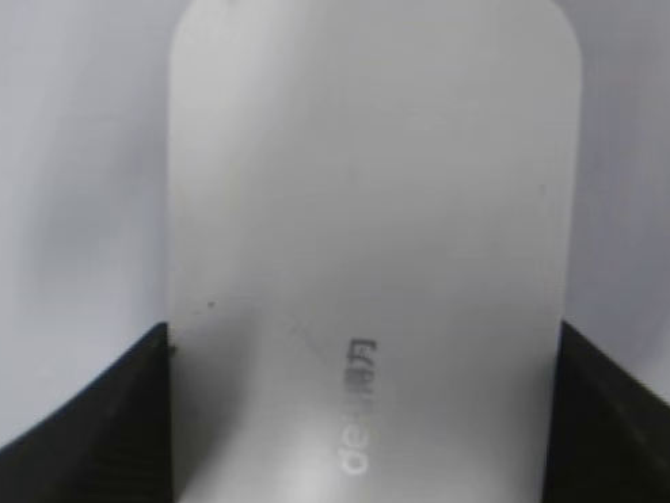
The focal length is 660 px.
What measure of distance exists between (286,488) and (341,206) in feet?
0.148

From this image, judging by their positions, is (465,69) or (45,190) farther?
(45,190)

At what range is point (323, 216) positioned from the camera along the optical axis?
99 millimetres

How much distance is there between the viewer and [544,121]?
0.317 ft

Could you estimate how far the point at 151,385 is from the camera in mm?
97

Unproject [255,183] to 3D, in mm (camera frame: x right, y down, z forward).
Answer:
(-12, -10, 99)

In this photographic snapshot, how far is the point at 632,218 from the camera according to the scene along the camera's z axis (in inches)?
5.58

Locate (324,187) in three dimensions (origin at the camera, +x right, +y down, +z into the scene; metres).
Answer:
(-0.002, -0.009, 0.099)

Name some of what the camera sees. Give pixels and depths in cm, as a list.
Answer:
- eraser [366,224]: 9.9 cm

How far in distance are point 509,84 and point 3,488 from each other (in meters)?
0.081

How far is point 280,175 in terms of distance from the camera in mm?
99

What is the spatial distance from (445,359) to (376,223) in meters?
0.024

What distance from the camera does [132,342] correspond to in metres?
0.146

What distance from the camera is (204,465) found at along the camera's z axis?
0.108 m

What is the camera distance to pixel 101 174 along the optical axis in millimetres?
135

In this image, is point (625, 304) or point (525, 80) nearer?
point (525, 80)

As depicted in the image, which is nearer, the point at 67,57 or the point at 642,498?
the point at 642,498

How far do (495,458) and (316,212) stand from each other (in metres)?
0.048
